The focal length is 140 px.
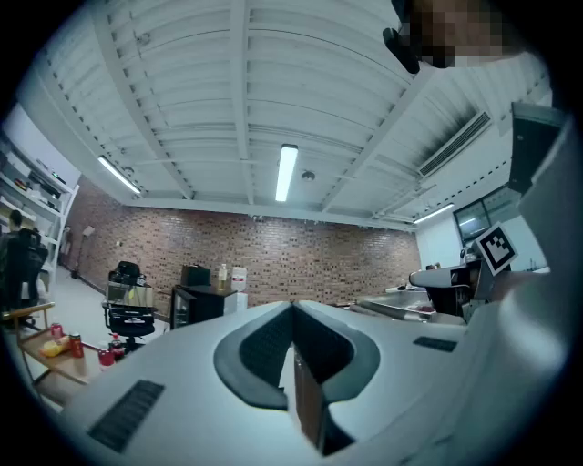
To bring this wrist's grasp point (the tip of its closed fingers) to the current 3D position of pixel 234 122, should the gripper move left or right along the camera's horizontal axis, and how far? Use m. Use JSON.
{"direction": "left", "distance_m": 0.891}

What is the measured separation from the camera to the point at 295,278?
3273mm

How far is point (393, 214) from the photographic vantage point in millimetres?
3817

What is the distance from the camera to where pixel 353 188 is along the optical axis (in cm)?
315.6

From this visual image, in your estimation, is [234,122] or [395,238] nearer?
[234,122]

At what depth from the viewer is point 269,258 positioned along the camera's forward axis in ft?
11.08

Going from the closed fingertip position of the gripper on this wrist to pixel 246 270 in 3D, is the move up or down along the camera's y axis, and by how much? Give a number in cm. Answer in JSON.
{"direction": "down", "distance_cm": 87.9}

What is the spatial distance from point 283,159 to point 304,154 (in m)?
0.58

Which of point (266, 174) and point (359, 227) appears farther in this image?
point (359, 227)

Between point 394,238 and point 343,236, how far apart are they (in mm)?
1848

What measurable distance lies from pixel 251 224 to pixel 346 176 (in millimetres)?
2632

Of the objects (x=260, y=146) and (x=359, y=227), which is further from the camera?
(x=359, y=227)

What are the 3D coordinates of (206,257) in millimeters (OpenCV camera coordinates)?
(-2310, 641, 3348)

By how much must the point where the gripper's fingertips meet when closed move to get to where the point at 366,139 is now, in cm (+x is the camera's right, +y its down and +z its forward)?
(121.5, -159.8, 174.0)

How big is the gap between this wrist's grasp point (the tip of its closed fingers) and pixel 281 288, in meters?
3.34

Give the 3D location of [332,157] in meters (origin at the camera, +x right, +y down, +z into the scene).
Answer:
(0.742, -1.427, 2.325)

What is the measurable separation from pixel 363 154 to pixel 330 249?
2.36 metres

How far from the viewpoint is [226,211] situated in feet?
11.99

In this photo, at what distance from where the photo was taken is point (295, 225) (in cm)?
368.6

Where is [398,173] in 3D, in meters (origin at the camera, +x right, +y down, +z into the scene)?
(2.333, -1.321, 2.449)

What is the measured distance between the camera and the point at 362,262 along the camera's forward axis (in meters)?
3.50

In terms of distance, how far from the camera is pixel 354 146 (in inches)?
80.36

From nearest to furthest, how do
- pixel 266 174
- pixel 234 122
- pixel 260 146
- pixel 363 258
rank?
1. pixel 234 122
2. pixel 260 146
3. pixel 266 174
4. pixel 363 258

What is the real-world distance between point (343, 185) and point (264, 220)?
220.7 cm

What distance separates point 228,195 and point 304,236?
98.55 inches

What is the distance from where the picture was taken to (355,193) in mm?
3348

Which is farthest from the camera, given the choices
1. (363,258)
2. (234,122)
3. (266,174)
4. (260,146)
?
(363,258)
